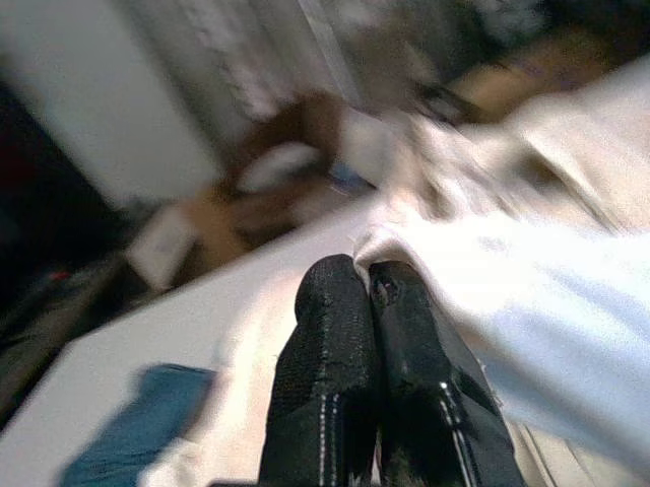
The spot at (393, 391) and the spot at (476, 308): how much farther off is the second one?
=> 0.022 m
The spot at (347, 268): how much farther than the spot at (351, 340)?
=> 0.020 m
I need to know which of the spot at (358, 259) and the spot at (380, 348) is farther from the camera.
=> The spot at (358, 259)
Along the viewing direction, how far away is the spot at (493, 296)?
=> 0.085 m
